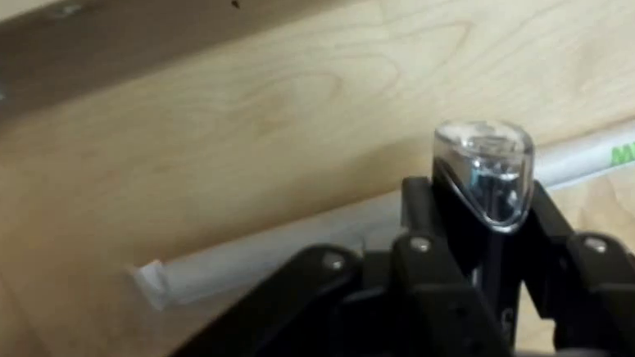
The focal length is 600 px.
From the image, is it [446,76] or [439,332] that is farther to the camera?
[446,76]

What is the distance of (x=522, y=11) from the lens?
204 mm

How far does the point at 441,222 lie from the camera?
141mm

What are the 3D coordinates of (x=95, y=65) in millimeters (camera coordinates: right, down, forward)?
(-74, -38, 206)

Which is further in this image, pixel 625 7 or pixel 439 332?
pixel 625 7

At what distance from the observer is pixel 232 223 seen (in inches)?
9.03

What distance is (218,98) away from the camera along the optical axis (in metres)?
0.213

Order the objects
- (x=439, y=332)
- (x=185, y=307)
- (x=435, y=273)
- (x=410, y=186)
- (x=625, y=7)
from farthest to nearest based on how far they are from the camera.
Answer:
(x=185, y=307)
(x=625, y=7)
(x=410, y=186)
(x=435, y=273)
(x=439, y=332)

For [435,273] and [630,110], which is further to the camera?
[630,110]

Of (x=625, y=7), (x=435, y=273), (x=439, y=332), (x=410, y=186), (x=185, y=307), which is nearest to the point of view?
(x=439, y=332)

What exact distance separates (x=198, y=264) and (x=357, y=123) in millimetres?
79

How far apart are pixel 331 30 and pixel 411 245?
10.3cm

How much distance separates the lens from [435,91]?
21.4cm

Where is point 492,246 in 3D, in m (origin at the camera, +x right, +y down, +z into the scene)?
(0.042, 0.016, 0.143)

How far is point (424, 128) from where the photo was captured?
21.9 cm

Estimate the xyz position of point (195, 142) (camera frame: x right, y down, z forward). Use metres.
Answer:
(-0.043, -0.013, 0.218)

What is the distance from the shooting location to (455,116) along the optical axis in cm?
21.7

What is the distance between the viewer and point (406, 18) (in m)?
0.204

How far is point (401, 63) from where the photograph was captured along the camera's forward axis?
0.210 metres

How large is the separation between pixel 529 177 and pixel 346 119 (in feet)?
0.284

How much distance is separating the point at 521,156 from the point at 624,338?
0.063 metres

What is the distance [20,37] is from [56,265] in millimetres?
83

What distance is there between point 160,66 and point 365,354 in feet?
0.419
